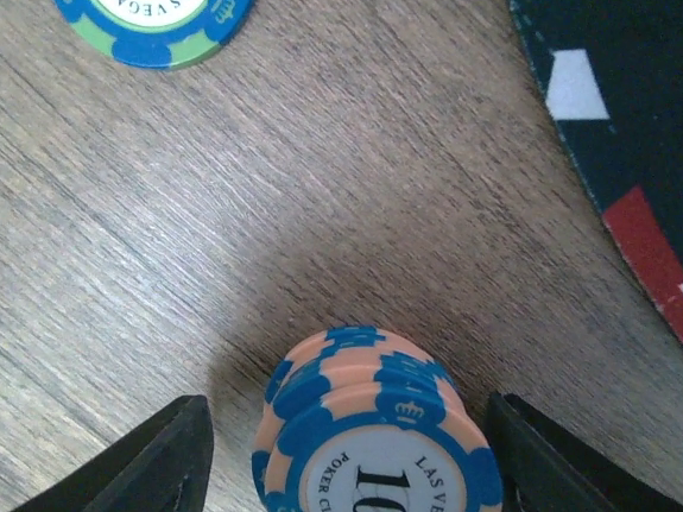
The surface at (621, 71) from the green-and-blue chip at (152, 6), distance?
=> ~8.4 centimeters
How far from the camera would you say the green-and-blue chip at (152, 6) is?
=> Estimated at 8.3 centimeters.
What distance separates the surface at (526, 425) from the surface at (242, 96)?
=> Roughly 7.7 centimeters in a straight line.
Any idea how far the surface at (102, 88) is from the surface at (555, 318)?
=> roughly 10.0 centimeters
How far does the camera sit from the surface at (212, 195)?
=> I'd estimate 9.2 centimeters.
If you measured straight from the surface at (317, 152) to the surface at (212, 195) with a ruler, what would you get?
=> ~2.3 centimeters
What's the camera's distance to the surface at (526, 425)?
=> About 7.5 centimeters from the camera.
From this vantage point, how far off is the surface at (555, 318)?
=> That's 9.3 centimeters.
